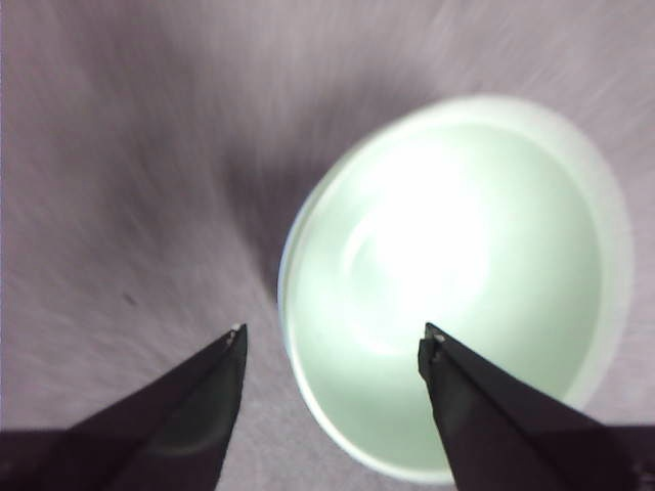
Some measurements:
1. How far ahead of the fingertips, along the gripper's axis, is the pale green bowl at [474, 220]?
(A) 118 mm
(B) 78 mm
A
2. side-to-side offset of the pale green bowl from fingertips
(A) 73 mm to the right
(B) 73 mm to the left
A
